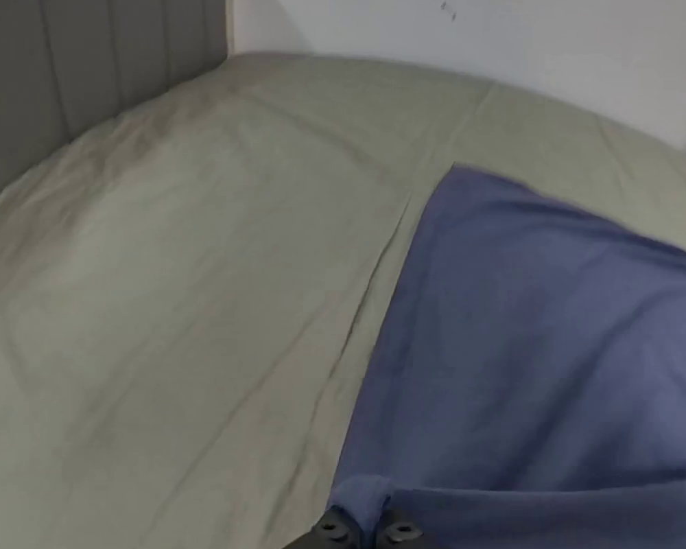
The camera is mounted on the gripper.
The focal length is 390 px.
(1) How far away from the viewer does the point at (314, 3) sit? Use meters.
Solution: About 0.91 m.
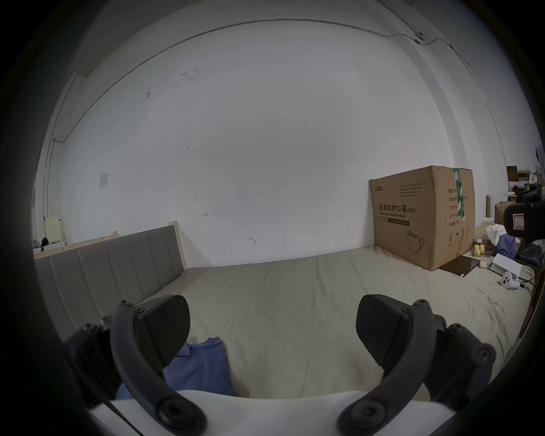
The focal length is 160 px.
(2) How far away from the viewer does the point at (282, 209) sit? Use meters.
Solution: About 1.11 m.
